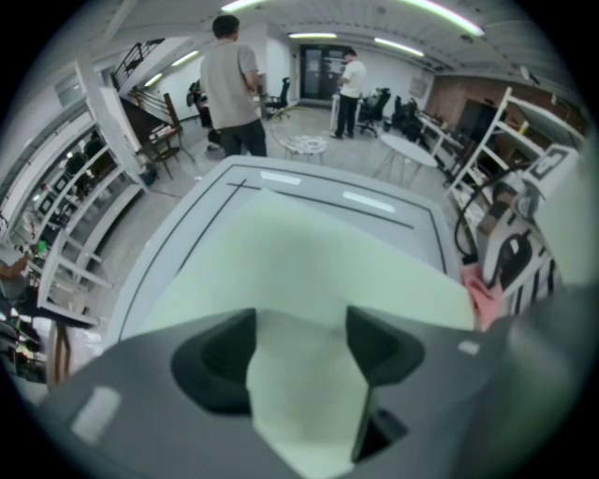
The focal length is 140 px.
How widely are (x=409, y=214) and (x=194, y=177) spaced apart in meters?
2.425

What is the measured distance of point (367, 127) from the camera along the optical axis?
270.3cm

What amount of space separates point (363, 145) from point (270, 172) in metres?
2.973

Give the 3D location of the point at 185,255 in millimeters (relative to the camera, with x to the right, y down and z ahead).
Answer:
(-185, 25, 188)

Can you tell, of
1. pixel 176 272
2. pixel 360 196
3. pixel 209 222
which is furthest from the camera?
pixel 360 196

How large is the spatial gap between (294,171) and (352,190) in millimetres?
135

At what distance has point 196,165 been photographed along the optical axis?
1.847 metres

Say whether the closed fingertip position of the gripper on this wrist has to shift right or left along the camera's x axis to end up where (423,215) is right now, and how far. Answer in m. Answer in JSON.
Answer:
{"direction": "right", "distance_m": 0.259}

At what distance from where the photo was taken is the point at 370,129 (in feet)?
8.964

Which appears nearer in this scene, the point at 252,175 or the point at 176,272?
the point at 176,272

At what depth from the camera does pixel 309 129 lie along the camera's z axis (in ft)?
8.747

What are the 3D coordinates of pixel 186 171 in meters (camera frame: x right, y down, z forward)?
(-1.834, -1.099, 1.755)

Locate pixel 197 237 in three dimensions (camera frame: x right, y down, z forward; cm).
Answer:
(-17.6, -0.5, 20.6)

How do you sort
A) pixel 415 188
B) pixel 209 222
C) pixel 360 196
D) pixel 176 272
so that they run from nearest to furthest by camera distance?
pixel 176 272 < pixel 209 222 < pixel 360 196 < pixel 415 188

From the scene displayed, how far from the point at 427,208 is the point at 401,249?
0.166 metres

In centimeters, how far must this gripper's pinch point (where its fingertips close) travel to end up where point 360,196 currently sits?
23.6

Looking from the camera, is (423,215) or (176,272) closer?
(176,272)

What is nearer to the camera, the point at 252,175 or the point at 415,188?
the point at 252,175

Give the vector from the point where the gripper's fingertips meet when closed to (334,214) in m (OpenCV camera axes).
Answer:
(0.049, -0.097, 0.127)

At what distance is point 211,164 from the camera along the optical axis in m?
1.828

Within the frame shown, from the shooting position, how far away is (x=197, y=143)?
7.800ft

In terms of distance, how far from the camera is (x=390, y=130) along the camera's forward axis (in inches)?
118.36

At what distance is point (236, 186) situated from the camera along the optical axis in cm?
27.3

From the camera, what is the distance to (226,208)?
9.47 inches

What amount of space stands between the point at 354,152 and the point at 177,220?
2.696m

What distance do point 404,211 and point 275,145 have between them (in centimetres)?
254.3
